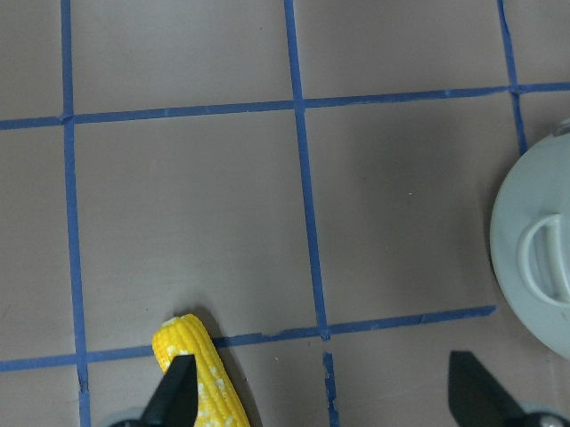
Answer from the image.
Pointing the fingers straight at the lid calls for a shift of 19.8 cm to the right and 3.7 cm up.
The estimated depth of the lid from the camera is 35.8 cm.
